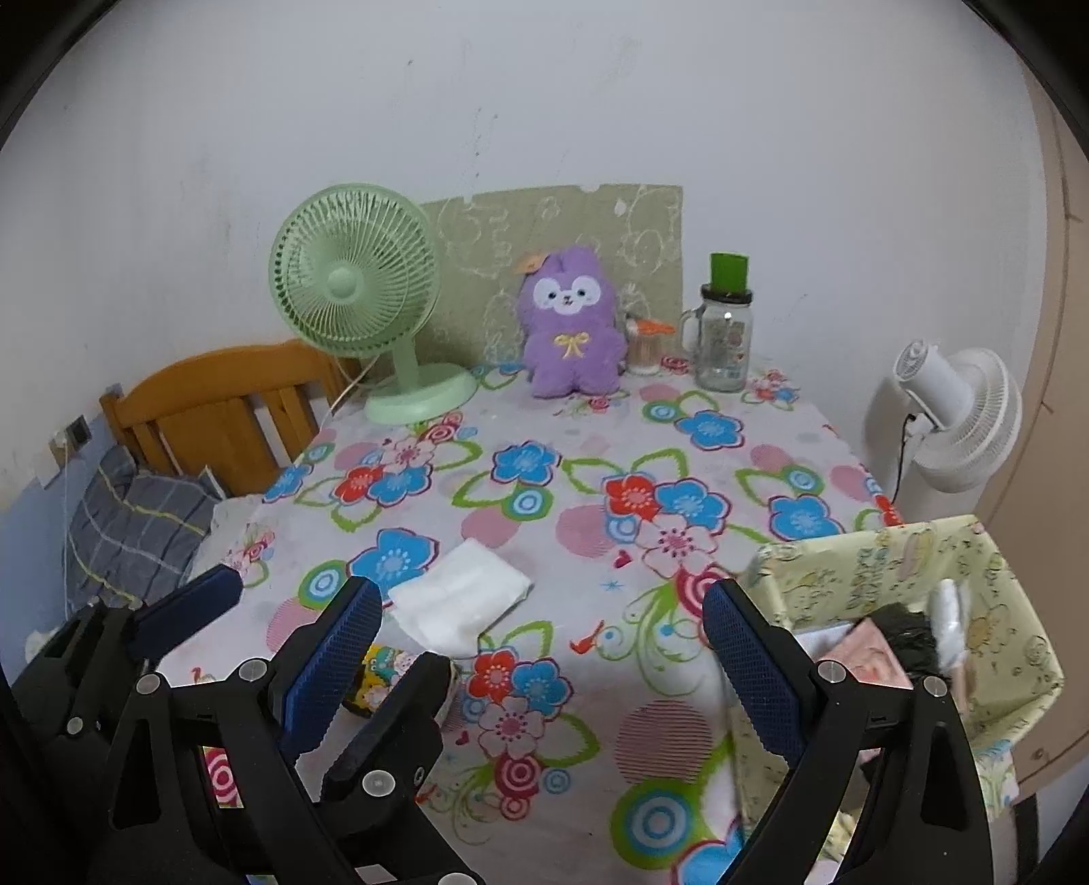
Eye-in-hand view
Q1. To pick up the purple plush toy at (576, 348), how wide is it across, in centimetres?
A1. 12 centimetres.

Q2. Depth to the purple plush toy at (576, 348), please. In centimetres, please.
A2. 52 centimetres.

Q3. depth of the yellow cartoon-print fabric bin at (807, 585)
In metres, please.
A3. 0.20 metres.

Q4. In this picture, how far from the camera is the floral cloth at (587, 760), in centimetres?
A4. 20 centimetres.

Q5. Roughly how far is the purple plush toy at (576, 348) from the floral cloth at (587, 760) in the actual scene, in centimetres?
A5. 46 centimetres.

